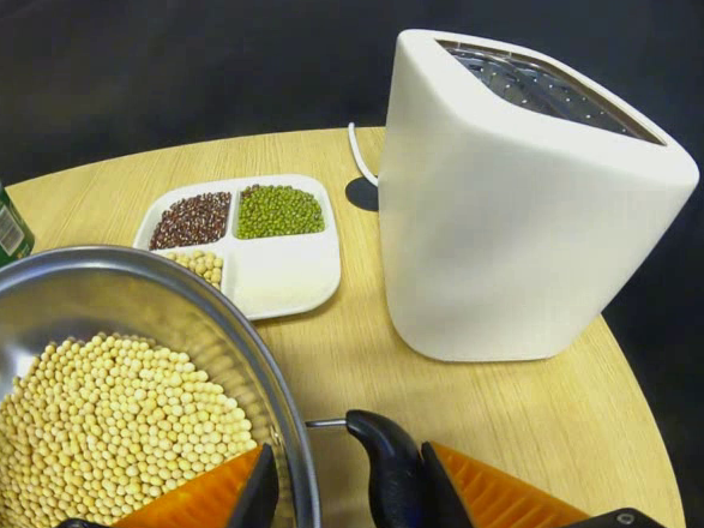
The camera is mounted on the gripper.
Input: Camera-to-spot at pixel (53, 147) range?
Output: 38.3cm
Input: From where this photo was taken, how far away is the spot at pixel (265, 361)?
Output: 13.2cm
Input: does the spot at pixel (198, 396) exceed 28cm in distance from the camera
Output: No
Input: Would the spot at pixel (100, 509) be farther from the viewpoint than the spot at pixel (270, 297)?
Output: No
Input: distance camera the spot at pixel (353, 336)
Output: 22.1cm
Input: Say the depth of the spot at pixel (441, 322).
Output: 17.9cm
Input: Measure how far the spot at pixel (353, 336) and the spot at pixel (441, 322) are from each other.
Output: 6.2cm
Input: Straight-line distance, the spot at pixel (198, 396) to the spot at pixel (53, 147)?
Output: 47.0cm
